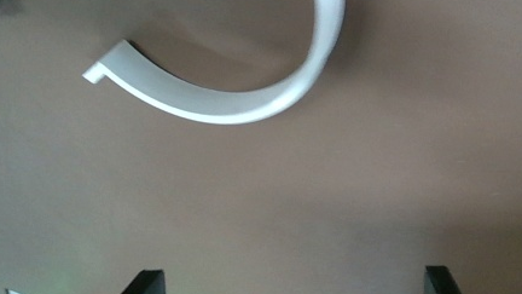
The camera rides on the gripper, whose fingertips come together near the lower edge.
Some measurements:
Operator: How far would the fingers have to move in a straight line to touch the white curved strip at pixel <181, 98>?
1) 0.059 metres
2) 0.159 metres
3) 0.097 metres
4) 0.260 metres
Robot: 2)
